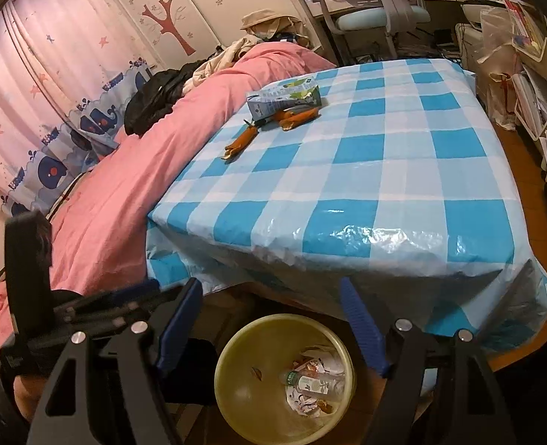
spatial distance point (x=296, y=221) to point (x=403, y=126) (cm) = 18
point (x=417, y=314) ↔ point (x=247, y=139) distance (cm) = 35
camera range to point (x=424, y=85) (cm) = 26
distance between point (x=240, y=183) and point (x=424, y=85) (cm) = 34
